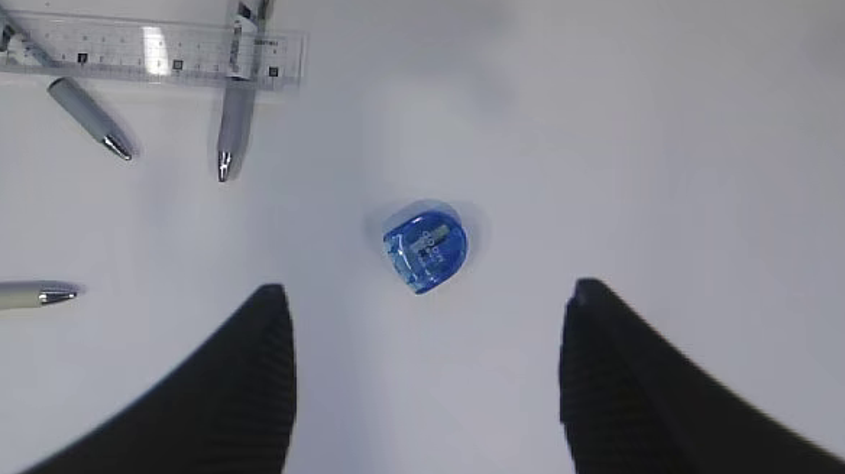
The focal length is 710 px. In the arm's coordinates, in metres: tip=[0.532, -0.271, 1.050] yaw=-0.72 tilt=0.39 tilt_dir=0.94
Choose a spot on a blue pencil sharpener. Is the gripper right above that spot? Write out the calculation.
Blue pencil sharpener: pixel (429, 246)
Where the gripper would land: (431, 182)
Error right in the image ≈ -0.001 m
Error up in the image ≈ -0.032 m
Image right, in the arm's axes = (cos(yaw), sin(yaw)) = (cos(-0.72), sin(-0.72)) = (0.752, -0.659)
Image up, in the arm's axes = (-sin(yaw), cos(yaw)) = (0.659, 0.752)
Move = error right × image right + error up × image up = -0.001 × (0.752, -0.659) + (-0.032) × (0.659, 0.752) = (-0.022, -0.023) m
Target = tip + move = (0.532, -0.271) + (-0.022, -0.023) = (0.510, -0.294) m
Distance to move = √((-0.022)² + (-0.023)²) = 0.032 m
Lined up (within 0.02 m)? 0.032 ≥ 0.02, so no
